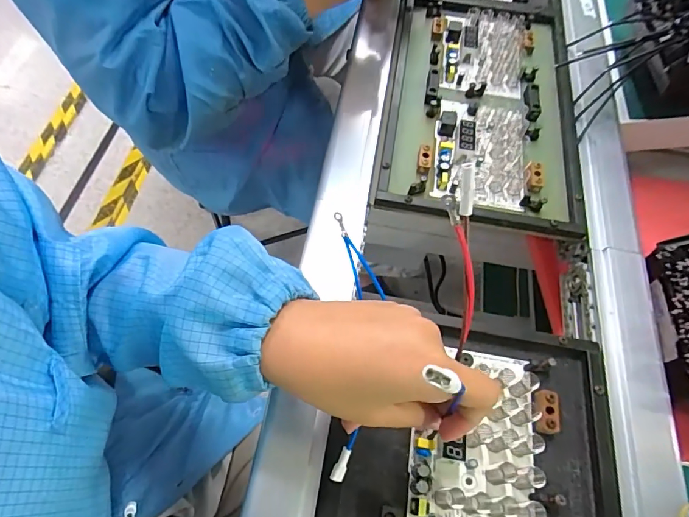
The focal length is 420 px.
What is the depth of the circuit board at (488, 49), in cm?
49.7
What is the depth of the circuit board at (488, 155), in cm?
42.8
